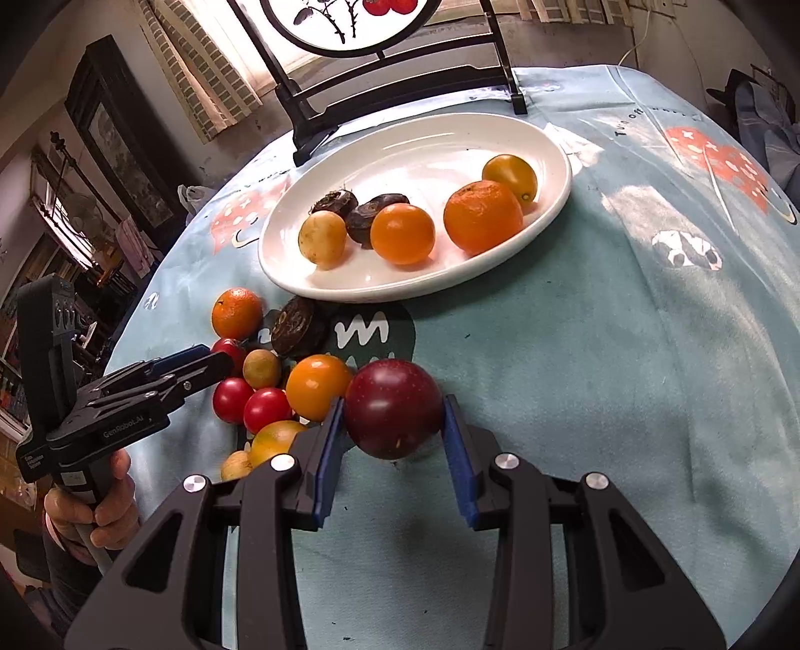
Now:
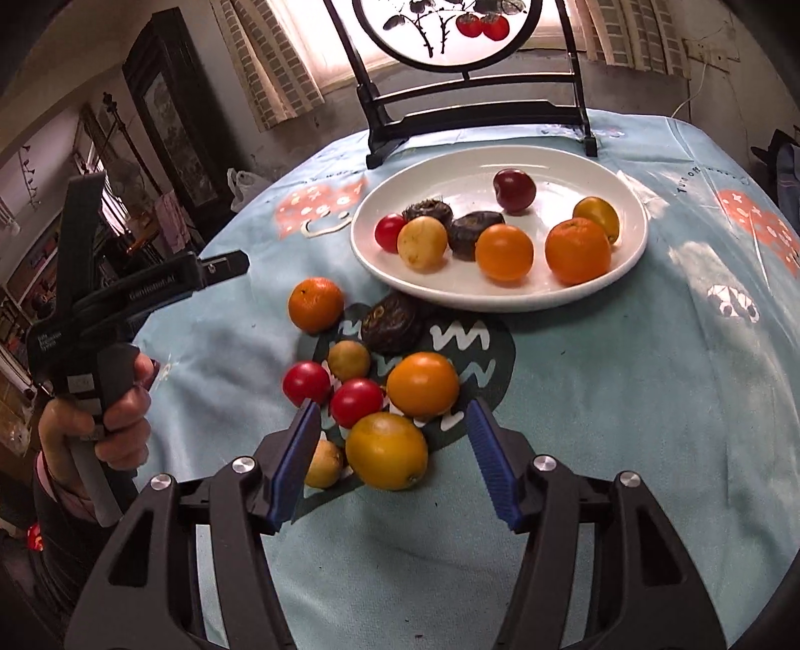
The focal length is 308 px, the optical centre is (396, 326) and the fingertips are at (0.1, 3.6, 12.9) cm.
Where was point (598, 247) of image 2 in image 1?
[502, 209]
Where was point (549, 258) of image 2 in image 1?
[448, 230]
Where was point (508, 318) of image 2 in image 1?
[410, 304]
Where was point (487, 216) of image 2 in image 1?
[388, 198]
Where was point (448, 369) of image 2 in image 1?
[339, 369]
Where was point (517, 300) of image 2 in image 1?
[411, 284]
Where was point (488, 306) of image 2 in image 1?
[382, 295]
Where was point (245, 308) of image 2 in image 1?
[186, 329]
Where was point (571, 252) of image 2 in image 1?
[469, 220]
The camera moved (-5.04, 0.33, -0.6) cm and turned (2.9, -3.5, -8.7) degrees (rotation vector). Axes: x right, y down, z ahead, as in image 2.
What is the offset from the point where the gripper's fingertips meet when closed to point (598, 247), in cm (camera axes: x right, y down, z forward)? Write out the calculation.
Match in image 1: (502, 209)
Lens distortion: too large to triangulate
Depth by eye ≈ 15.3 cm
Right of the camera ≈ 12.2 cm
Down from the camera ≈ -4.8 cm
Offset = (right, down, depth) - fingertips = (12.2, -4.8, 15.3) - (0.1, 3.6, 12.9) = (12.1, -8.4, 2.4) cm
Would the fingertips close on that exact spot? no
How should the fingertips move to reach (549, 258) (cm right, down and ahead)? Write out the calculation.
Match in image 1: (448, 230)
Lens distortion: too large to triangulate
Depth by eye ≈ 17.6 cm
Right of the camera ≈ 9.8 cm
Down from the camera ≈ -4.4 cm
Offset = (right, down, depth) - fingertips = (9.8, -4.4, 17.6) - (0.1, 3.6, 12.9) = (9.7, -8.0, 4.7) cm
Would the fingertips close on that exact spot? no
